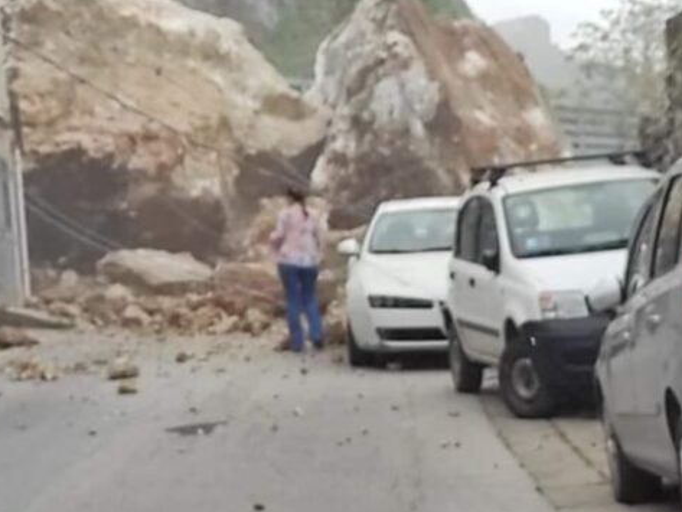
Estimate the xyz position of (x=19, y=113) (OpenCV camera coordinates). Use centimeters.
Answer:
(-639, -284, 3935)

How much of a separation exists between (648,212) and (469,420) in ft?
16.7

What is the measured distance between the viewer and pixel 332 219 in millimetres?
39976

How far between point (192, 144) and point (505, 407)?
28.5m

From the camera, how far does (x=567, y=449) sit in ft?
39.2

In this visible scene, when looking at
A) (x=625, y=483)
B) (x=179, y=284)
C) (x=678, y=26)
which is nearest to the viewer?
(x=625, y=483)

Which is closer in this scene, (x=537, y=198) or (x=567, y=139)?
(x=537, y=198)

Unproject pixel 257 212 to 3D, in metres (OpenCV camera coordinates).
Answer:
(-1.83, -0.95, 43.05)

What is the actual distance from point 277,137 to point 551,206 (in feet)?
97.7

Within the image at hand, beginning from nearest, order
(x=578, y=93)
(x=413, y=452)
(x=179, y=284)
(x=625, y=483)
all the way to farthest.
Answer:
(x=625, y=483) → (x=413, y=452) → (x=179, y=284) → (x=578, y=93)

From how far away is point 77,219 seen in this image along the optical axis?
41009 mm

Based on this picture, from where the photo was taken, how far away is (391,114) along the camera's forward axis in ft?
135

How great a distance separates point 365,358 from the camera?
1961cm

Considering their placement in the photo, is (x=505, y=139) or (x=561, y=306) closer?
(x=561, y=306)

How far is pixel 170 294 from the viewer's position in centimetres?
3268

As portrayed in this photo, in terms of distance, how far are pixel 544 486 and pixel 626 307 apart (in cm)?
196

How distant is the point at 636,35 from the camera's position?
53307 mm

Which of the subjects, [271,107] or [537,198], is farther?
[271,107]

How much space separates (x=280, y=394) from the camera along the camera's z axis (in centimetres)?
1645

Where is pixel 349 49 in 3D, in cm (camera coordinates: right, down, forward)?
(19, -448, 4269)

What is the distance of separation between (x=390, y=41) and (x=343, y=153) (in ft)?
8.56

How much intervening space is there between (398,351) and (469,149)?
73.1 ft

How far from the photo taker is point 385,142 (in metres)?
41.2
